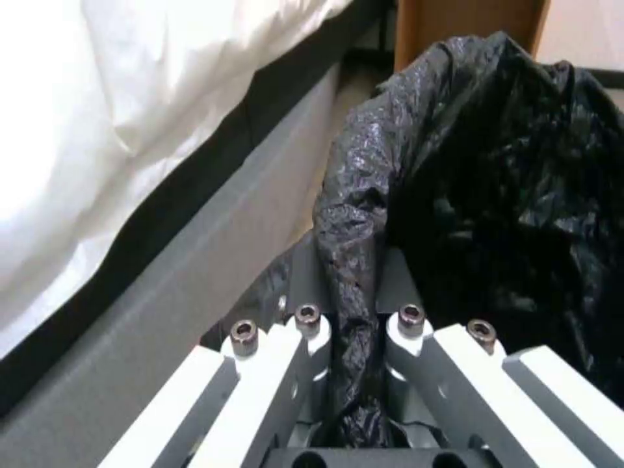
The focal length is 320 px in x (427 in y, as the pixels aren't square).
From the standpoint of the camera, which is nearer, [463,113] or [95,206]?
[463,113]

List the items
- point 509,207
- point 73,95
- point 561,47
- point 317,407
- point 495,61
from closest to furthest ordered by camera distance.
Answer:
point 317,407 → point 495,61 → point 509,207 → point 73,95 → point 561,47

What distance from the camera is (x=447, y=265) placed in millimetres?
200

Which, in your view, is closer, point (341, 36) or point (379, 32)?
point (341, 36)

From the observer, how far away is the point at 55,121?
0.22 meters

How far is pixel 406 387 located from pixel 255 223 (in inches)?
19.12

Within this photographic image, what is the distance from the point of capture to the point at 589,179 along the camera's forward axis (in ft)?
0.56

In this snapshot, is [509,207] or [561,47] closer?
[509,207]

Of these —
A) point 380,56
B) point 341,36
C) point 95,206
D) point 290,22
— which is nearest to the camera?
point 95,206

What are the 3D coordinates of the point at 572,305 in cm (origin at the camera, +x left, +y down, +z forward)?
(-15.4, 3.1, 18.9)

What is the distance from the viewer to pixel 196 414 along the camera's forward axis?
0.08 meters

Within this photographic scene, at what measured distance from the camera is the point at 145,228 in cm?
38.2

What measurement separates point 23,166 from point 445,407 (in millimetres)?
260

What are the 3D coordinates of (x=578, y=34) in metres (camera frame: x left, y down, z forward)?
(-0.875, -0.501, 1.047)

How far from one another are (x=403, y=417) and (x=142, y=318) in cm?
37.4

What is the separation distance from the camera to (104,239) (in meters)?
0.29

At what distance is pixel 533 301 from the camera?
198 mm

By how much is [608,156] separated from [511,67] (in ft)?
0.20

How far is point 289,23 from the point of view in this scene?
47.2 cm

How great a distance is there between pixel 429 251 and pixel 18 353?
1.145 feet

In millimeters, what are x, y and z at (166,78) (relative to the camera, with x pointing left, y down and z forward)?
(139, -113, 303)

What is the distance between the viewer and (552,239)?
0.18 meters

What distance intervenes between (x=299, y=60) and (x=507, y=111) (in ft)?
1.75
